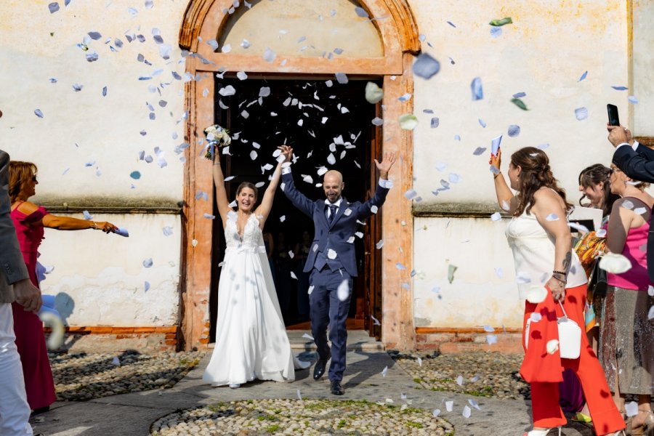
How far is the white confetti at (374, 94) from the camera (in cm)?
850.8
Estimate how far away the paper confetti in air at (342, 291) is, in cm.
599.6
